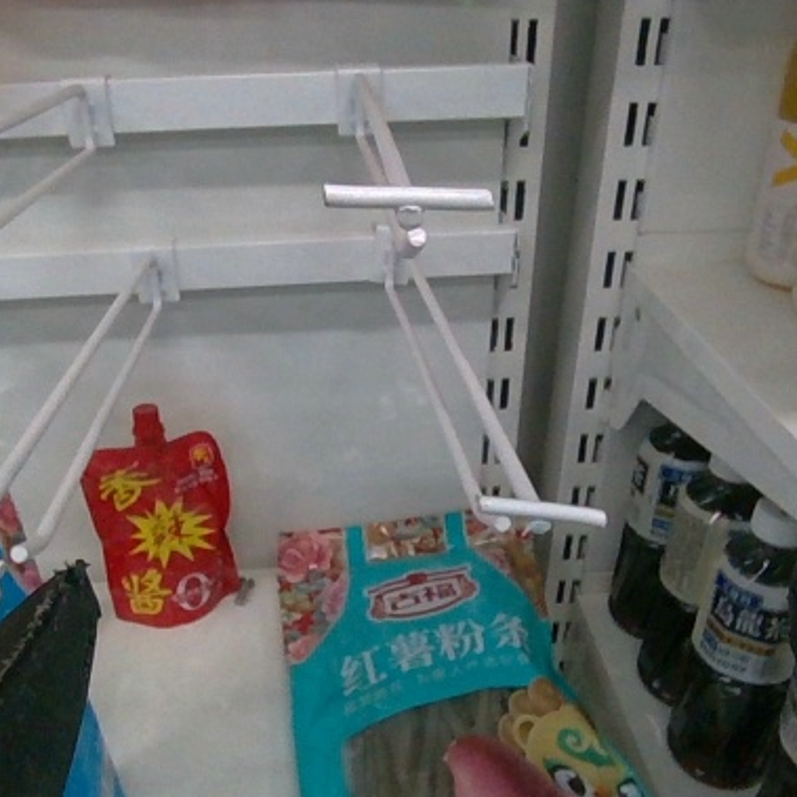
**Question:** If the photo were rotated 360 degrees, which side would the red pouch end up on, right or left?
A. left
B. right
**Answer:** A

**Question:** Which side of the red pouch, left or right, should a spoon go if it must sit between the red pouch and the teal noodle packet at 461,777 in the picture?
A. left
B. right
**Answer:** B

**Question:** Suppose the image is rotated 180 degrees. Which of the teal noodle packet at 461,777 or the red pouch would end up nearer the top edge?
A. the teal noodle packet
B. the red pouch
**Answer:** A

